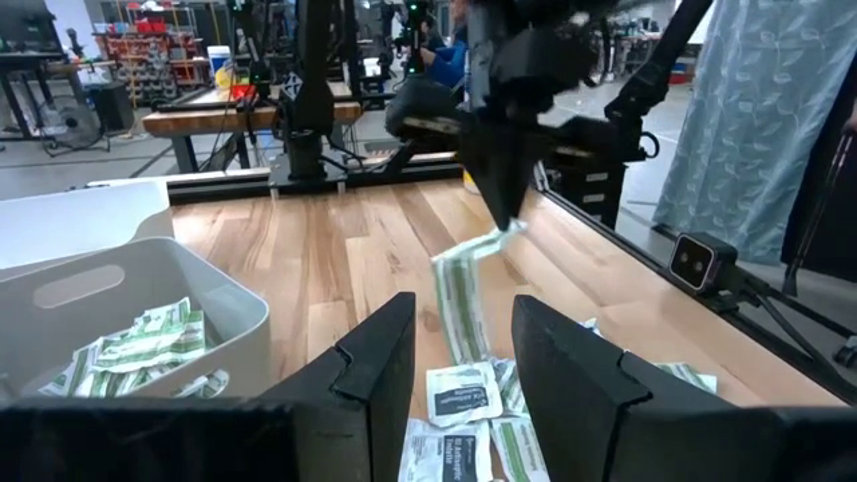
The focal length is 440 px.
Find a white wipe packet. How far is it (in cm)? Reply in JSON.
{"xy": [462, 390], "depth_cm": 29.8}
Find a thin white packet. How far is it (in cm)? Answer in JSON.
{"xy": [513, 433], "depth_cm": 26.3}
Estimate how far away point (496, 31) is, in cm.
32.5
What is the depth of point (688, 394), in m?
0.061
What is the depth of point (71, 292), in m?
0.342
